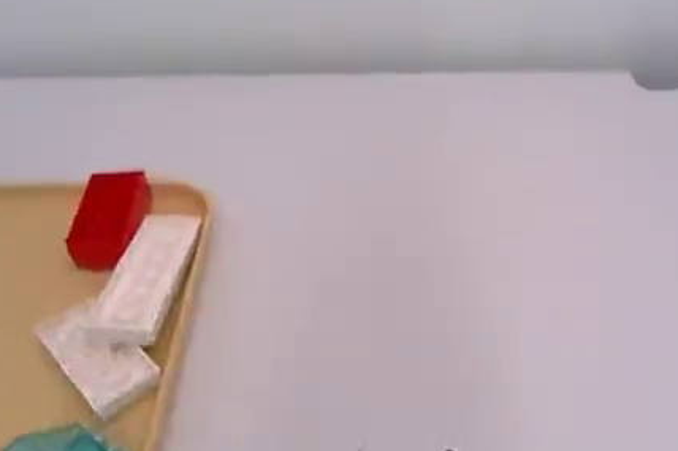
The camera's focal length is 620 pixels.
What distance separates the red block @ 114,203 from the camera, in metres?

0.353 m

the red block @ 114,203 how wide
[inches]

1.4 in

